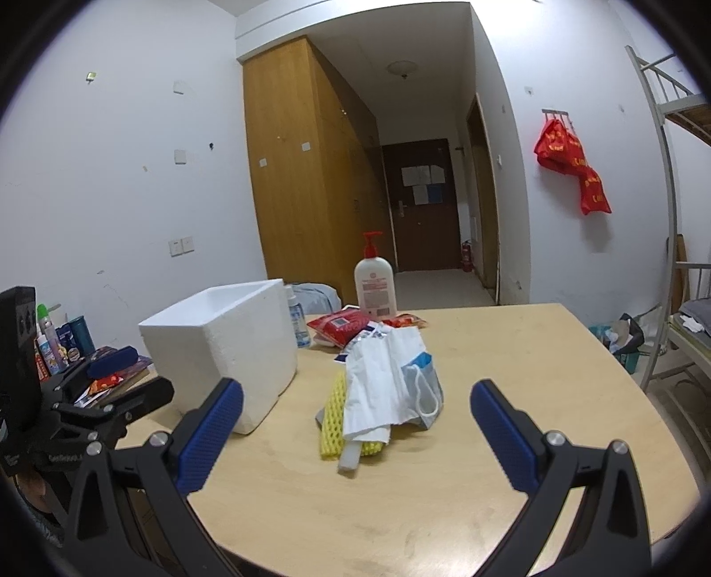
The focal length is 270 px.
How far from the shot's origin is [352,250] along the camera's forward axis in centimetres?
219.5

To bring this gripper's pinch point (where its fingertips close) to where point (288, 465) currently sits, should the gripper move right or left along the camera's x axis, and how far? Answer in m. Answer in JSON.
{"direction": "left", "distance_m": 0.076}

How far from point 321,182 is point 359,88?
1958 mm

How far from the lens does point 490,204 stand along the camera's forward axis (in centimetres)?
263.9

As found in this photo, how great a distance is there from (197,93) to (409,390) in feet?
6.623

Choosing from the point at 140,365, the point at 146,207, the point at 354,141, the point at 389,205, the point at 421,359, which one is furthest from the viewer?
the point at 389,205

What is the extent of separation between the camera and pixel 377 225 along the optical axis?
3.141 meters

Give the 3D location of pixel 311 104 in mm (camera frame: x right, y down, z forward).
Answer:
(-309, -1372, 1511)

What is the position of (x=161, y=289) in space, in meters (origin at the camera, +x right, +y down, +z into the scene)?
(-0.980, -0.066, 1.121)

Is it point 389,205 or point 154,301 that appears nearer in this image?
point 154,301

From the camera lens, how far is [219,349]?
27.5 centimetres

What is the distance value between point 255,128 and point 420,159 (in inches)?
109.91

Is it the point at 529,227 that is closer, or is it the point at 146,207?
the point at 146,207

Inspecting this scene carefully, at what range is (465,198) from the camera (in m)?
3.675

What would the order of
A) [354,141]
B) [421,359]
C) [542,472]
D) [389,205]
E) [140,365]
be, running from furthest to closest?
[389,205] > [354,141] > [140,365] > [421,359] > [542,472]

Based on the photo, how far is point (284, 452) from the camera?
0.276m

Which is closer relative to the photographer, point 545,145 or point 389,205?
point 545,145

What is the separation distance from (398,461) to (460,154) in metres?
4.275

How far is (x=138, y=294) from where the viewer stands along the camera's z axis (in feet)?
3.229

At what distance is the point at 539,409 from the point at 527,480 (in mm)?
283

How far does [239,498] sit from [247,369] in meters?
0.162

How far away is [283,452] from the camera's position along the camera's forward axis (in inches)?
10.91

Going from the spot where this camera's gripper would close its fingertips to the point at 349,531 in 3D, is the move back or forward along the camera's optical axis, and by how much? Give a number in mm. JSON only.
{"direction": "forward", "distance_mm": 43}

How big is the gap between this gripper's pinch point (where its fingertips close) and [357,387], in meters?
0.178

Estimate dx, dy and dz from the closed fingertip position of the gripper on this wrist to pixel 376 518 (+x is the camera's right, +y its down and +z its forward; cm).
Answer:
(1.7, 15.4, 5.5)

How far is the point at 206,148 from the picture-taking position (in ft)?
4.408

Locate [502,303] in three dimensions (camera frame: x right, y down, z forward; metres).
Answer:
(1.310, 0.014, 2.196)
